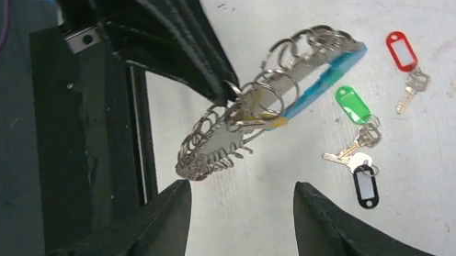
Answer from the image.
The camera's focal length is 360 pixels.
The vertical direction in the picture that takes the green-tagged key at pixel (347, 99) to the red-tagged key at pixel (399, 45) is up.
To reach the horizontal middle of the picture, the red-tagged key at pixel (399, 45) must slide left.
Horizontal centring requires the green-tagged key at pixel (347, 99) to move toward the left.
